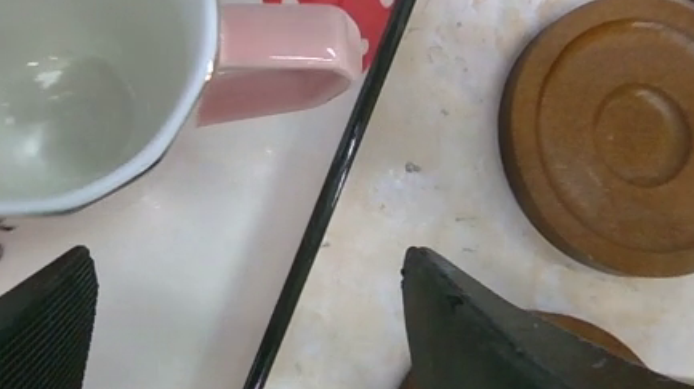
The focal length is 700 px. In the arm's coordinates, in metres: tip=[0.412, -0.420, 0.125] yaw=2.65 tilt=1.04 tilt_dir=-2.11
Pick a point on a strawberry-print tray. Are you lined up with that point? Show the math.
Strawberry-print tray: at (201, 239)
Where the gripper would land if lowered straight down: (228, 278)
Gap right in the picture ≈ -0.010 m
Gap up in the picture ≈ 0.014 m
Picture right, in the arm's axes = (cos(yaw), sin(yaw)) = (cos(2.65), sin(2.65)) = (-0.882, 0.472)
Picture up, in the arm's axes = (-sin(yaw), cos(yaw)) = (-0.472, -0.882)
Move = gap right · picture right + gap up · picture up = -0.010 · (-0.882, 0.472) + 0.014 · (-0.472, -0.882) = (0.002, -0.017) m
New position = tip + move = (0.412, -0.420) + (0.002, -0.017) = (0.414, -0.437) m
Length of the move = √(0.002² + (-0.017)²) = 0.017 m
Lined up (within 0.02 m)? 0.017 < 0.02, so yes
